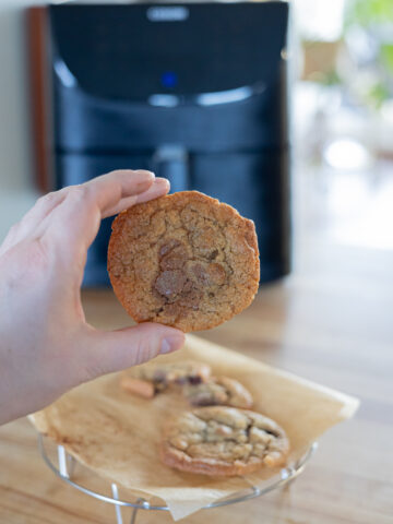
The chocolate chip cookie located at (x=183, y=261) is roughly 8.0 centimeters across.
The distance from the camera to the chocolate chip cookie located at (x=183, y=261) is 57.6 centimeters.
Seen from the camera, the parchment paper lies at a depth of 67.1 centimeters.
